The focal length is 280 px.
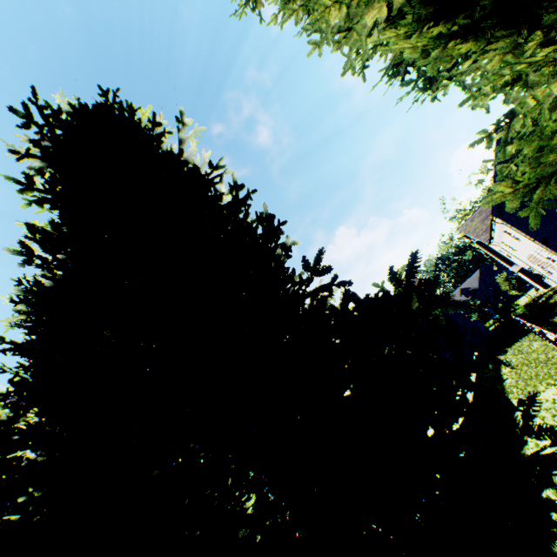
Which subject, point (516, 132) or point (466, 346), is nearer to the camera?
point (516, 132)

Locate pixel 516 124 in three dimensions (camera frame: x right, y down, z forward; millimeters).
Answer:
(3102, -2013, 3629)

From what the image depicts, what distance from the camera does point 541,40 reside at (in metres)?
2.97

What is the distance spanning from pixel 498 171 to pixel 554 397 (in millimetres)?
6870

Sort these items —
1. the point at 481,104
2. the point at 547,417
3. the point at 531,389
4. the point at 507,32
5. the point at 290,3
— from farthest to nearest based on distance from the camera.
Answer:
the point at 531,389 > the point at 547,417 > the point at 290,3 > the point at 481,104 > the point at 507,32

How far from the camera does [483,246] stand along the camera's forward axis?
34094mm

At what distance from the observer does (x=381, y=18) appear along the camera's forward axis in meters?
3.97

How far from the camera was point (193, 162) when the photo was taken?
6.38m

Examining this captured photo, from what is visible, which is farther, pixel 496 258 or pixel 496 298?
pixel 496 298

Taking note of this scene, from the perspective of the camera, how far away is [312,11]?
15.3 ft

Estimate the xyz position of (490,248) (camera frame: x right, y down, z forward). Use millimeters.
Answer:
(25610, -3629, 33656)

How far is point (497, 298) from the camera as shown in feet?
233

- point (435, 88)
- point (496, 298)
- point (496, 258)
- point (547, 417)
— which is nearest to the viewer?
point (435, 88)

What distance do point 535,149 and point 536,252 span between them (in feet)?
87.2

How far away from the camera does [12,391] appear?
20.6ft

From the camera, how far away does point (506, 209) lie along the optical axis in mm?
3557

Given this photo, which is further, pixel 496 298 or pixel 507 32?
pixel 496 298

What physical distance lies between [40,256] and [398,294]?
455cm

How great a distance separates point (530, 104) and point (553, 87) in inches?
27.9

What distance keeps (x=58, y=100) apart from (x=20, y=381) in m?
6.80

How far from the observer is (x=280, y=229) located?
466cm

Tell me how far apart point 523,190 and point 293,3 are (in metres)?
6.38

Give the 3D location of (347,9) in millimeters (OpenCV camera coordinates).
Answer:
(1026, -3993, 4129)
